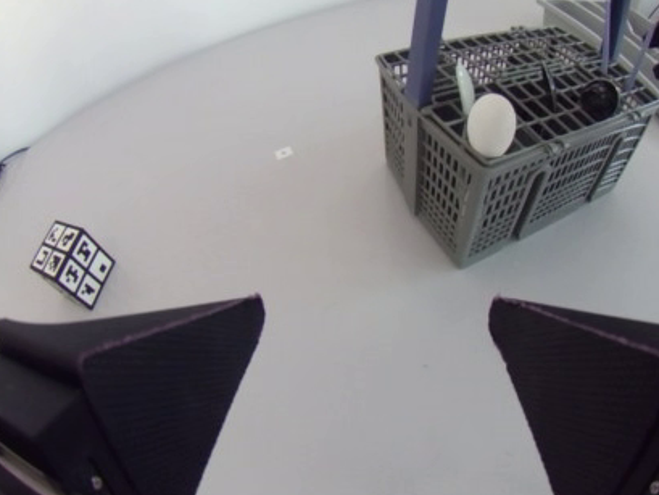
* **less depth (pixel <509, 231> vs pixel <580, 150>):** pixel <580, 150>
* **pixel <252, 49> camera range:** 55.3 centimeters
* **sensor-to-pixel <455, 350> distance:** 24.9 centimeters
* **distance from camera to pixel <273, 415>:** 24.5 centimeters
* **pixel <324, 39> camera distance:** 53.5 centimeters
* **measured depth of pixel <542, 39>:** 25.9 centimeters
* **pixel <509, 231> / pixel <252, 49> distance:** 51.9 centimeters
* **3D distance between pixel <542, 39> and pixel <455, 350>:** 29.1 centimeters
